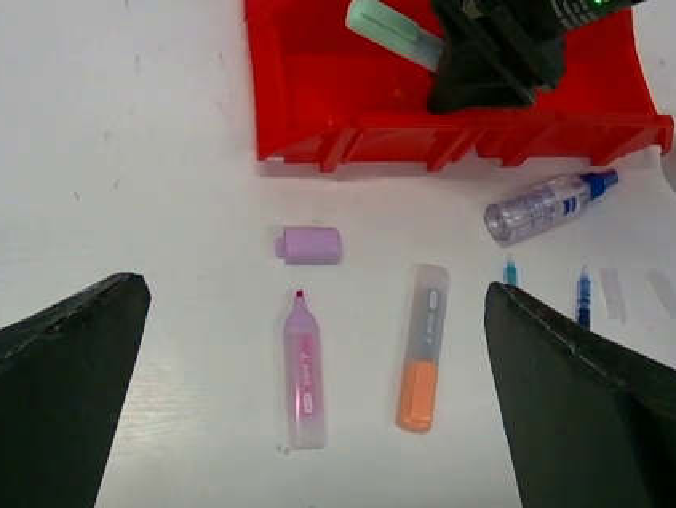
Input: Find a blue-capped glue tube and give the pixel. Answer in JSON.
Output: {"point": [550, 205]}
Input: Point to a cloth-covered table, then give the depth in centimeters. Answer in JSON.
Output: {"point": null, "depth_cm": null}
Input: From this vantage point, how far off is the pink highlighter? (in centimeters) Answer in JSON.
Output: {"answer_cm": 42}
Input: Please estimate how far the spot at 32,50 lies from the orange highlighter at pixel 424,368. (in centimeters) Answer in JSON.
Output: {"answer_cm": 36}
